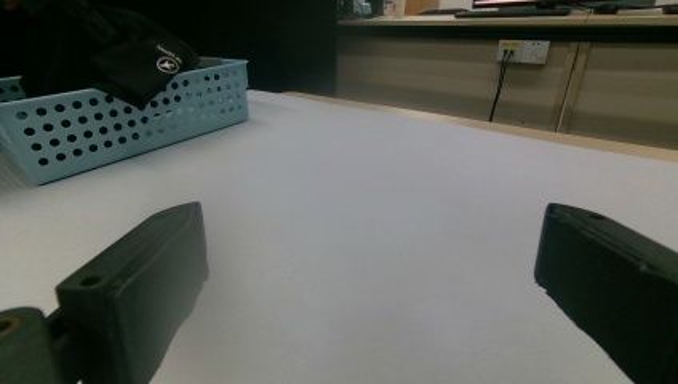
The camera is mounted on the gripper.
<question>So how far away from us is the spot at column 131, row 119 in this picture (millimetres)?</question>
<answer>392</answer>
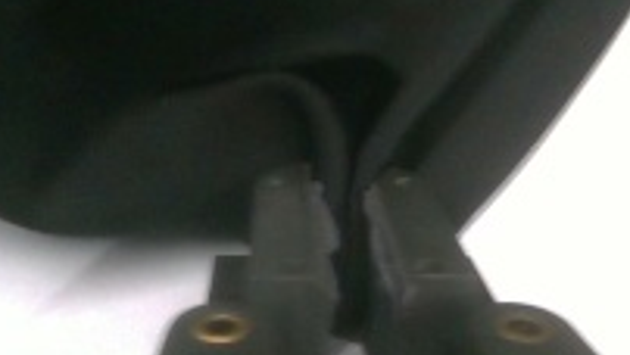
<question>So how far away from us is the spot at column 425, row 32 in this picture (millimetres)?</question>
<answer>122</answer>
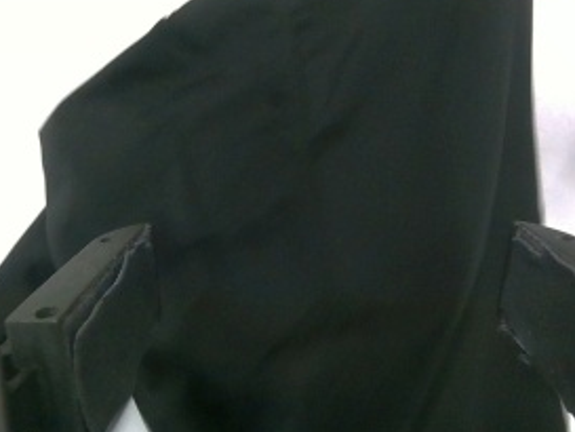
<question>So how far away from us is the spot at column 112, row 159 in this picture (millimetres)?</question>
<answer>182</answer>
